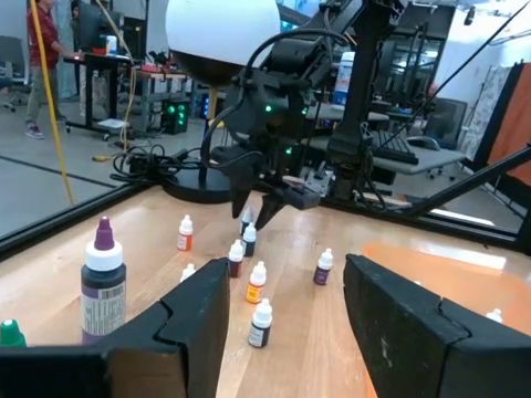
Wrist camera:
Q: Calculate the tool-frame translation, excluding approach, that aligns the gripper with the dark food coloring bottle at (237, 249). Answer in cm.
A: 2.8 to the left; 14.7 down
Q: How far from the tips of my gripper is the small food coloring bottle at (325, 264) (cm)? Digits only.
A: 35.9
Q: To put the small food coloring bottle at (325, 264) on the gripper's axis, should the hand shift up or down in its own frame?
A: down
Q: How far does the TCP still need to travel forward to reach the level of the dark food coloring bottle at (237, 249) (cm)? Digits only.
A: 29.5
